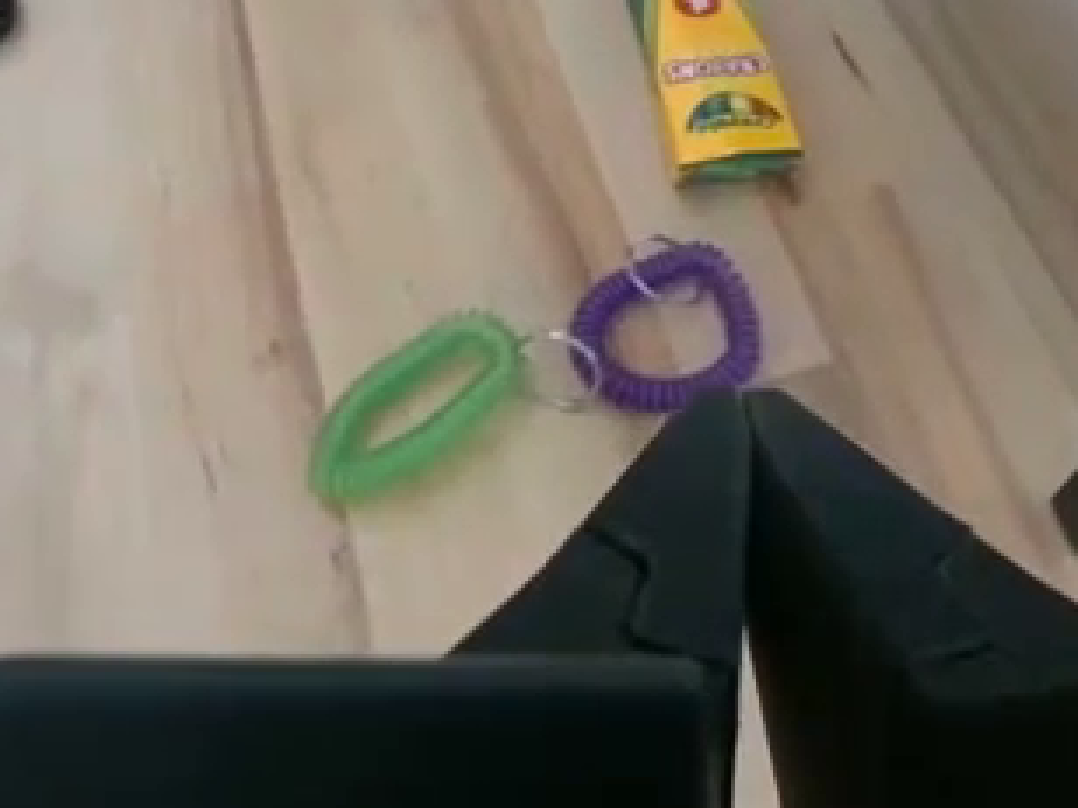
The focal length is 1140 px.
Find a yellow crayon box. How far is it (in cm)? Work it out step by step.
Pixel: (733, 127)
Endpoints: (652, 67), (760, 39)
Apparent size = sqrt((760 - 652)**2 + (67 - 39)**2) = 112 px
Real size ~ 3.5 cm
Distance = focal length * real size / apparent size = 1140 * 3.5 / 112 = 35.6 cm
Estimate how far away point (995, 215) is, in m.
0.339
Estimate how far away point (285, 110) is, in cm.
35.1
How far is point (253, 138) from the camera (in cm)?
34.5
